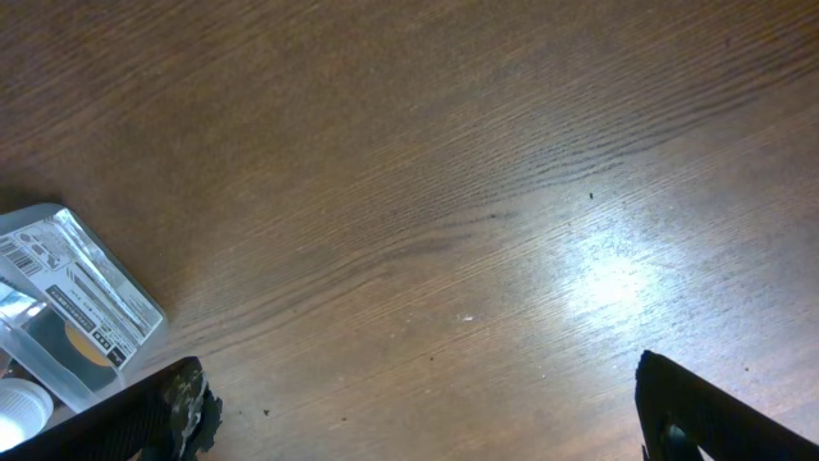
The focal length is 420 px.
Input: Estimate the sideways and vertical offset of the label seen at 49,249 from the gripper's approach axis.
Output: left: 199 mm / down: 34 mm
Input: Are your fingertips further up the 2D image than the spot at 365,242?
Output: no
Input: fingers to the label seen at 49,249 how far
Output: roughly 239 mm
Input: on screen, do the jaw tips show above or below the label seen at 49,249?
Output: below
